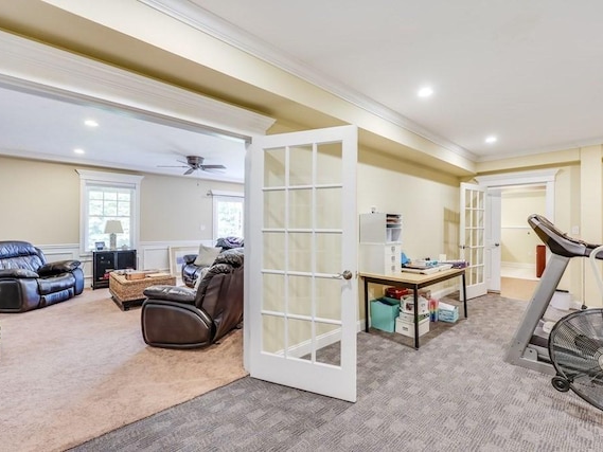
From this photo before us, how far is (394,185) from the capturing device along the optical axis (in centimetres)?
413

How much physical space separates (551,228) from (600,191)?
2762 millimetres

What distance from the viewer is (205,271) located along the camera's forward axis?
3173mm

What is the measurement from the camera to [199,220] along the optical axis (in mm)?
7933

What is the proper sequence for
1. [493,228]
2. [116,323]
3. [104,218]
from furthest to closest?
[104,218] → [493,228] → [116,323]

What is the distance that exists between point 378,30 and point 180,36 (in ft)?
4.14

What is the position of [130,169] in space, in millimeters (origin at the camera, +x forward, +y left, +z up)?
(6793, 3759, 1241)

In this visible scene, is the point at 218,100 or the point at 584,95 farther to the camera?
the point at 584,95

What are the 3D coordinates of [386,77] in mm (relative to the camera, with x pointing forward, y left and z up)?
(2580, -747, 1297)

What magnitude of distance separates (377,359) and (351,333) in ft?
2.93

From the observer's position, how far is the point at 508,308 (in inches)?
173

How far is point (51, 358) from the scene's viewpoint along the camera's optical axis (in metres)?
2.97

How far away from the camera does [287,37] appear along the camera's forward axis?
2.09m

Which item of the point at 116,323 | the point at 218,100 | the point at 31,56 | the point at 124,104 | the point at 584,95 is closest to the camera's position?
the point at 31,56

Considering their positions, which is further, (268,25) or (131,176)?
(131,176)

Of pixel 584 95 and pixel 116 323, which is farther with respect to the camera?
pixel 116 323

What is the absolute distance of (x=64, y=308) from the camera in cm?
472

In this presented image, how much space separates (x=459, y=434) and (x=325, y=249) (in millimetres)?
1480

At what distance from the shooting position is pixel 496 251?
5553 millimetres

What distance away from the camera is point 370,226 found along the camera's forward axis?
3.48 meters

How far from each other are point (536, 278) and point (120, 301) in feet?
28.6

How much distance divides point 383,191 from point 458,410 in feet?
8.48

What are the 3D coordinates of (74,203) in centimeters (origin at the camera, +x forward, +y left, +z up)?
(624, 456, 45)
